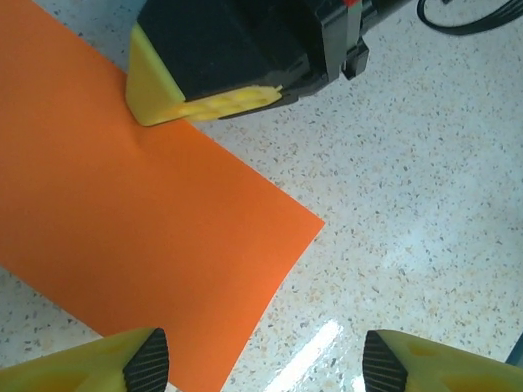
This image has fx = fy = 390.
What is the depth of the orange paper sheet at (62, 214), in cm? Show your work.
Real size ≈ 8.2 cm
Edge pixels: (17, 274), (133, 121)
Size in the image = sqrt((133 - 17)^2 + (274 - 121)^2) = 192 px
Distance from the camera = focal length * real size / size in the image = 390 * 8.2 / 192 = 16.7 cm
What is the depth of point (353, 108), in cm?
28.5
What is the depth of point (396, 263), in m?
0.264
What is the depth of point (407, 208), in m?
0.280
